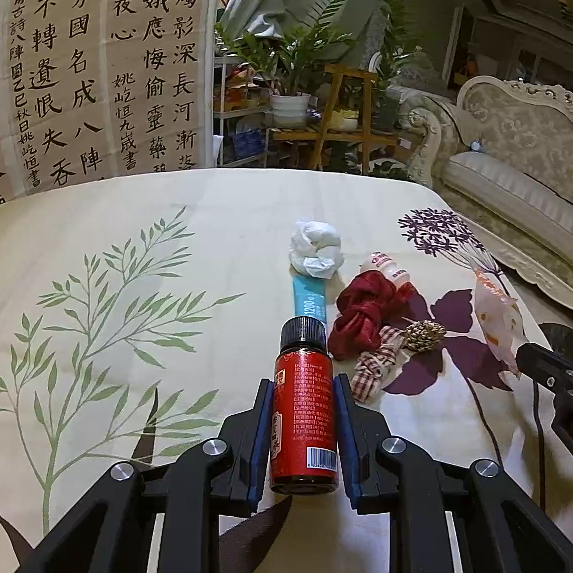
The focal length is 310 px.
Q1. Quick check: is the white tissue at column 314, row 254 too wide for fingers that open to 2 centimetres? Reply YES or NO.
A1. YES

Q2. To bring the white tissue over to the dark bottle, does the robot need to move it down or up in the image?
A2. down

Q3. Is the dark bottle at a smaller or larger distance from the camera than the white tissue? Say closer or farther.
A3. closer

